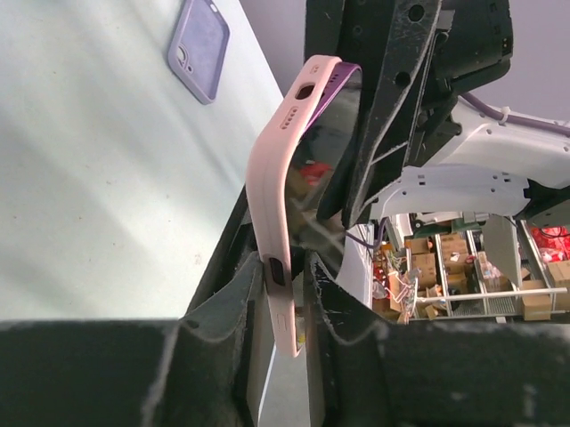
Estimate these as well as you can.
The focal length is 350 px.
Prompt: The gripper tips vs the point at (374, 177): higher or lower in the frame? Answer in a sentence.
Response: In the frame, the gripper tips appear lower than the point at (374, 177).

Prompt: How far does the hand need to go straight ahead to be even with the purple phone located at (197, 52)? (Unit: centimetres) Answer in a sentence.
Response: The gripper's remaining advance to be level with the purple phone located at (197, 52) is 33.8 centimetres.

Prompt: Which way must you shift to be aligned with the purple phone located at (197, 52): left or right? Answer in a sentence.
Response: With respect to the fingers, the purple phone located at (197, 52) is located on the left.

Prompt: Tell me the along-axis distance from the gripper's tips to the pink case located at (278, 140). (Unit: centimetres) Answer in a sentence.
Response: Measured along the approach axis, the fingertips are short of the pink case located at (278, 140) by 1.0 centimetres.

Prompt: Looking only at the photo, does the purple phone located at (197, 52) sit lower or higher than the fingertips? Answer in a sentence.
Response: In the photo, the purple phone located at (197, 52) appears higher than the fingertips.

